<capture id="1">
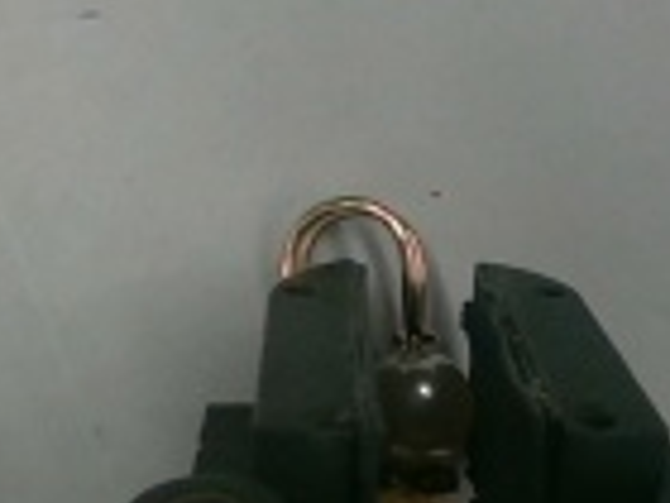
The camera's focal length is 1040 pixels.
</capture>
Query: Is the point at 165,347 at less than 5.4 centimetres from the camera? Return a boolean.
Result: False
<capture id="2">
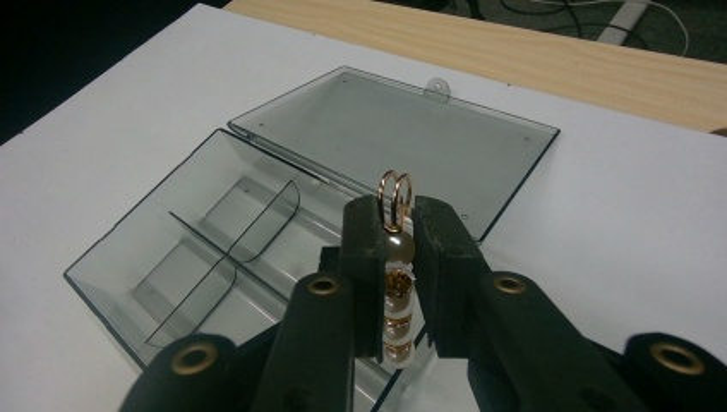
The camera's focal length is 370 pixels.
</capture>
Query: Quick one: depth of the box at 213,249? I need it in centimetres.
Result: 24.3 centimetres
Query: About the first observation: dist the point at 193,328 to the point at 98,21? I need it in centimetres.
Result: 3.3 centimetres
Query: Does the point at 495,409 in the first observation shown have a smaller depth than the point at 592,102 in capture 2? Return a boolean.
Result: True
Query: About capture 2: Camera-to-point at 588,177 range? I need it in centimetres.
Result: 21.7 centimetres
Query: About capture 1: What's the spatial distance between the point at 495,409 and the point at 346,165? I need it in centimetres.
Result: 3.7 centimetres
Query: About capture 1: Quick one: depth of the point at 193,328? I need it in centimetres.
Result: 10.7 centimetres
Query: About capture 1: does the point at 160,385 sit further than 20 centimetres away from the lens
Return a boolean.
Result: False
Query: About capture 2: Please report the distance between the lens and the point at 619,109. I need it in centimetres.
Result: 26.2 centimetres
